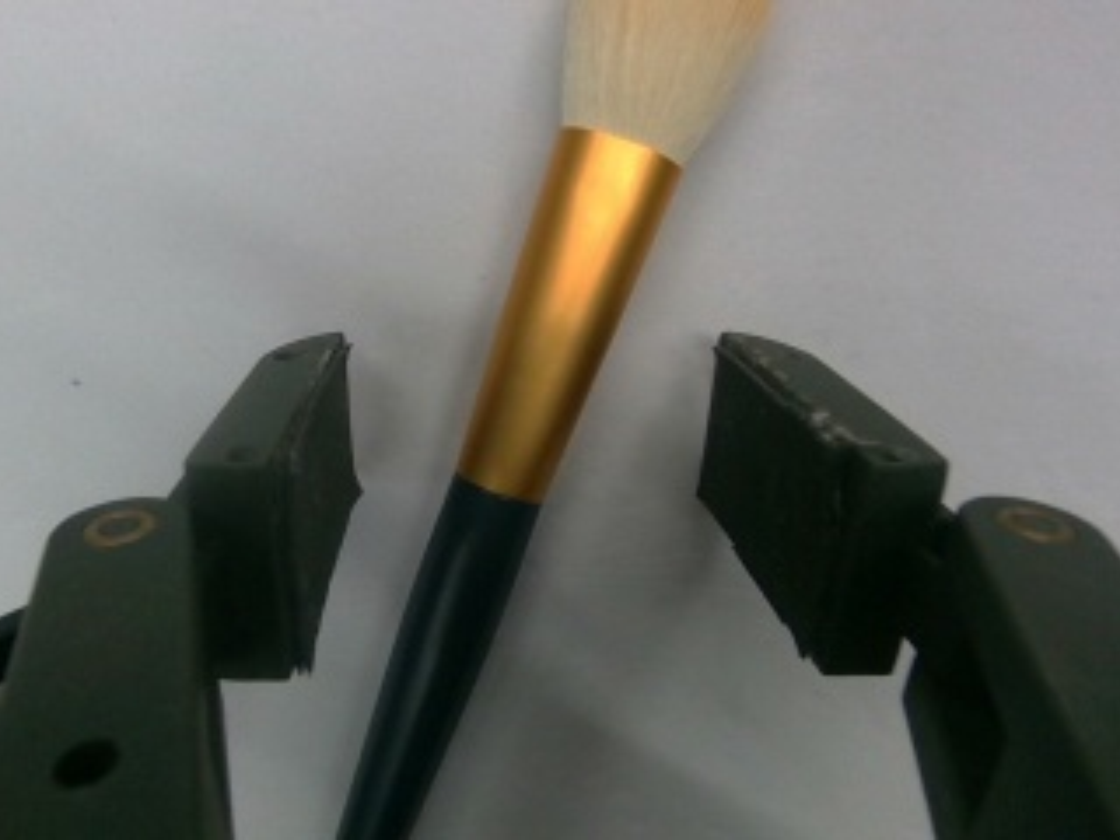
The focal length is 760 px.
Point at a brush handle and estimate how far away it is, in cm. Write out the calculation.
Position in the image: (481, 533)
Endpoints: (392, 654), (474, 684)
Span in pixels = sqrt((474 - 392)^2 + (684 - 654)^2) = 87 px
True span: about 1.2 cm
Distance from the camera = focal length * true span / span in pixels = 760 * 1.2 / 87 = 10.5 cm
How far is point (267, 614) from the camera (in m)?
0.071
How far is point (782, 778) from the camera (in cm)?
10.6
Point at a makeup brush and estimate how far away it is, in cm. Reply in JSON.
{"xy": [656, 50], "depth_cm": 8.5}
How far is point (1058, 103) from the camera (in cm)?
9.3
